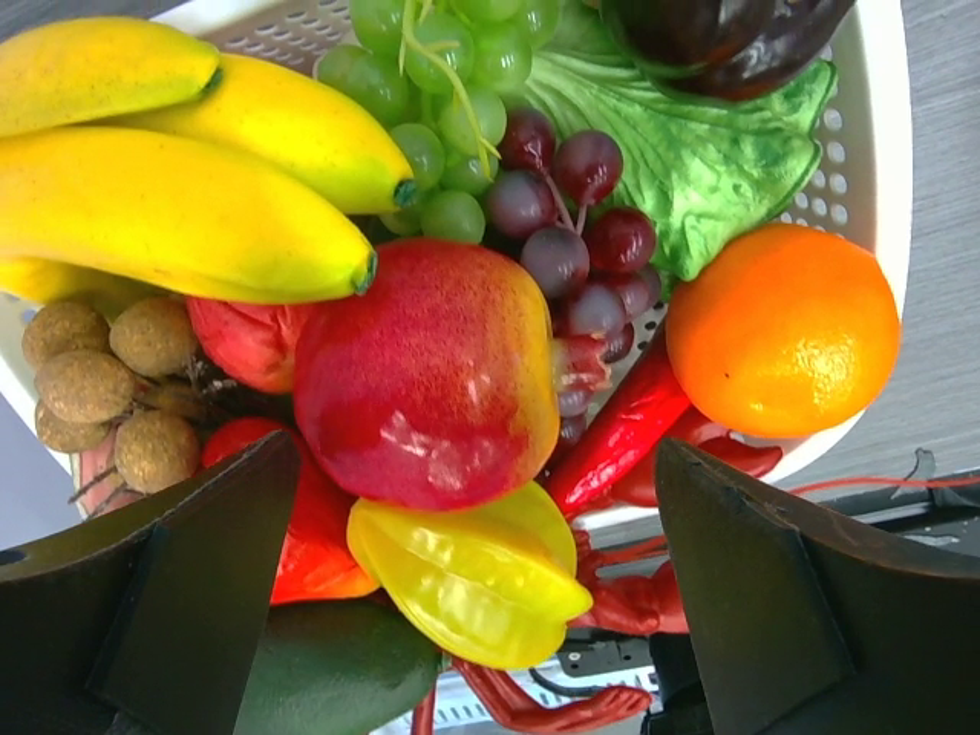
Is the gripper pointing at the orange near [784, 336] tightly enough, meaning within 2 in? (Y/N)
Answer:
N
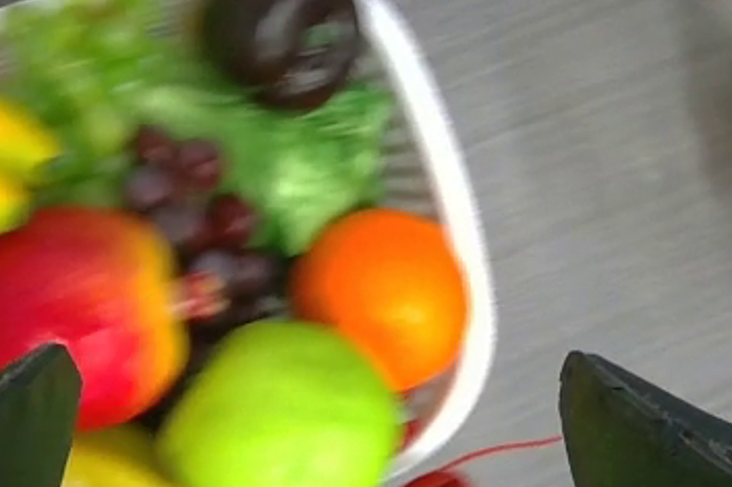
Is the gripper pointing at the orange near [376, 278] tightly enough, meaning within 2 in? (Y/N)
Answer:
N
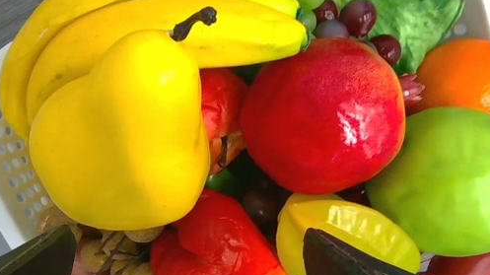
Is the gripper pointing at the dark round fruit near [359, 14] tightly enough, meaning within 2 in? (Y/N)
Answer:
N
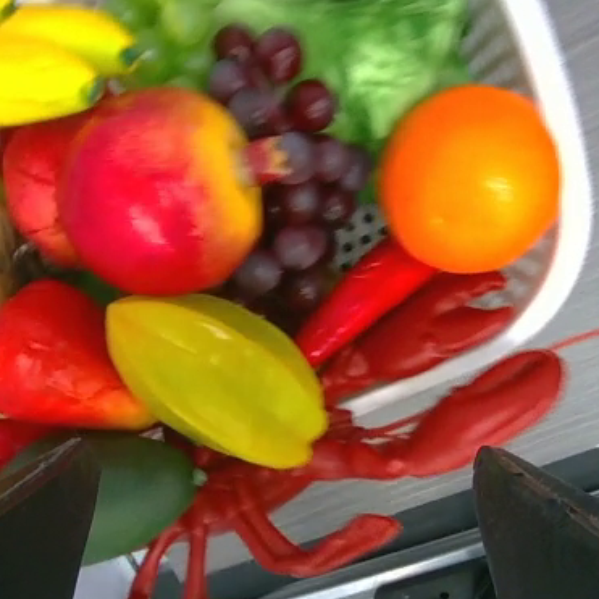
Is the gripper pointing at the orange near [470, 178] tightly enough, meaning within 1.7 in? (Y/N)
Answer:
N
